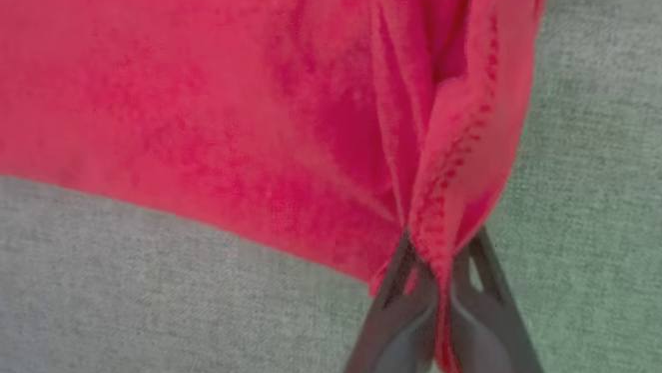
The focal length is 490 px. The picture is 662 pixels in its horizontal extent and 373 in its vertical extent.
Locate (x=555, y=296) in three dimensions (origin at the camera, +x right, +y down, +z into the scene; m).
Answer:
(0.051, 0.026, 0.108)

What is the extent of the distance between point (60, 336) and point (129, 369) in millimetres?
22

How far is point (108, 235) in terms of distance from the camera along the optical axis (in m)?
0.141

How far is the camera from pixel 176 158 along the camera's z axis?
0.126 metres

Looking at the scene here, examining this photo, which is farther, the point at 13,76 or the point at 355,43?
the point at 13,76

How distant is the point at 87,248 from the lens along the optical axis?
0.144m

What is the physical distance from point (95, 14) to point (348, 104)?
0.063 metres

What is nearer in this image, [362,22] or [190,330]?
[362,22]

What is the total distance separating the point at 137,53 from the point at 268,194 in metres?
0.044

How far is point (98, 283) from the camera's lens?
0.146 m

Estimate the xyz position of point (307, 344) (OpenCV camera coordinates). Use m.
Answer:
(-0.005, 0.039, 0.132)

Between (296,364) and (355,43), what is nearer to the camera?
(355,43)

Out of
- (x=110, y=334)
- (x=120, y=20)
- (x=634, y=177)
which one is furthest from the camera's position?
(x=110, y=334)

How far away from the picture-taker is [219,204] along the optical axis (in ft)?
0.414

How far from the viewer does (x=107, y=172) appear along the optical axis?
13.3cm

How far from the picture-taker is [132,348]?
14.8 cm

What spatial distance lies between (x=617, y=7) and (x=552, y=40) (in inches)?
0.58

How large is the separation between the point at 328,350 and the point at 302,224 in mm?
34

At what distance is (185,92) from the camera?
121 mm

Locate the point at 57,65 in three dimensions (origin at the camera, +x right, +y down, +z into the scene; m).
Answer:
(-0.064, -0.029, 0.128)

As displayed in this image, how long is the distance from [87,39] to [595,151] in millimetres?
119

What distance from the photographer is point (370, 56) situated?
104 millimetres

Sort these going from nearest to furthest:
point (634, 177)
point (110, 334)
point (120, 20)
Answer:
point (634, 177), point (120, 20), point (110, 334)
